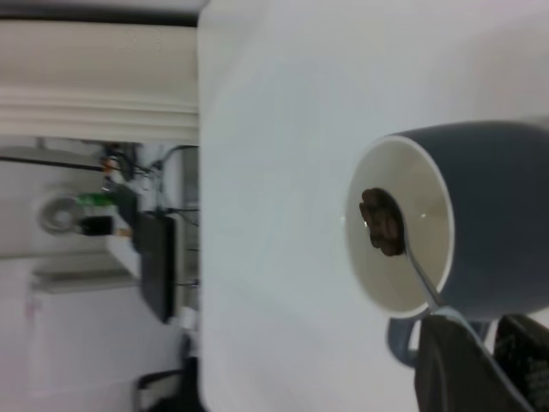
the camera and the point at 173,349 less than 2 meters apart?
nope
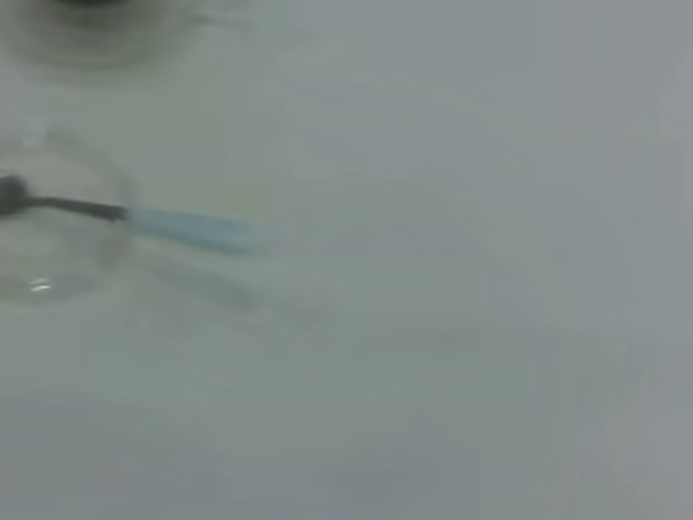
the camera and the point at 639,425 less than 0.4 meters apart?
nope
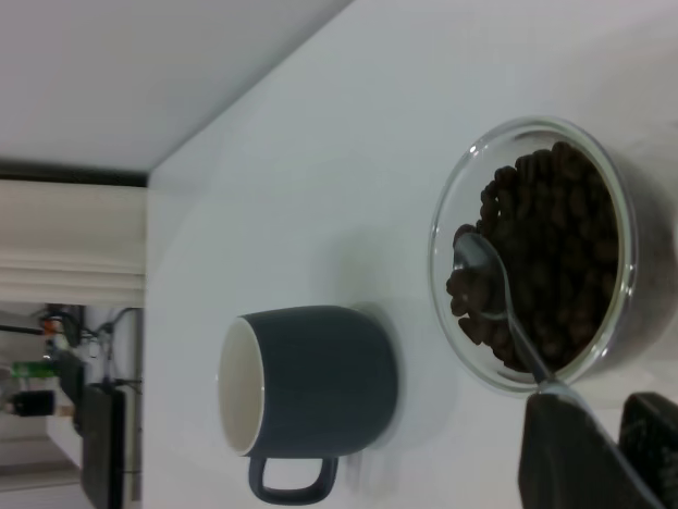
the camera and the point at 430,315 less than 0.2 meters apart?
nope
